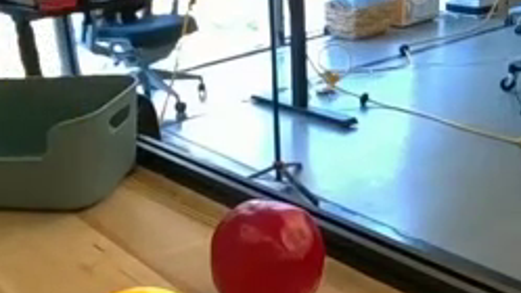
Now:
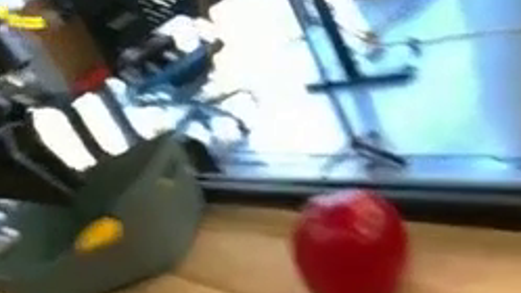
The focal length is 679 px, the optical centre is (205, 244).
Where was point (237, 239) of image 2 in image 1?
[155, 208]
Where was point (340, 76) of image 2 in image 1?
[289, 101]
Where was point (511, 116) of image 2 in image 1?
[422, 199]
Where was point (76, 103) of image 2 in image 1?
[33, 21]
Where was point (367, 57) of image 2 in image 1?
[319, 94]
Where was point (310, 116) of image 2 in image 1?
[247, 125]
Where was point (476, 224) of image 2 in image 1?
[383, 279]
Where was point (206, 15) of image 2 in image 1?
out of view
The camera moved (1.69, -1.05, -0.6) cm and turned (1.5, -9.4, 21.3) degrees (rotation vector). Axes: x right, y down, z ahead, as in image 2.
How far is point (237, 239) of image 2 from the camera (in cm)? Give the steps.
Same point in image 1: (155, 208)
Lens distortion: small
Without the rotation = (155, 208) rotated by (-1.5, 9.4, -21.3) degrees = (258, 226)
Shift in x = 258 − 237 = 21 px
Pixels from centre = 258 − 205 = 53 px
Depth = (focal length × move right − pixels from centre × move ahead) / shift = (679 × 1.69 − 53 × (-0.6)) / 21 = (1147.51 − (-31.8)) / 21 = 1179.31 / 21 = 56.2 cm
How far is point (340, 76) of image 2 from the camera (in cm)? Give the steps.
Same point in image 1: (289, 101)
Lens distortion: small
Without the rotation = (289, 101) rotated by (-1.5, 9.4, -21.3) degrees = (345, 74)
Shift in x = 345 − 340 = 5 px, too small to triangulate
Depth by eye ≈ 354.7 cm
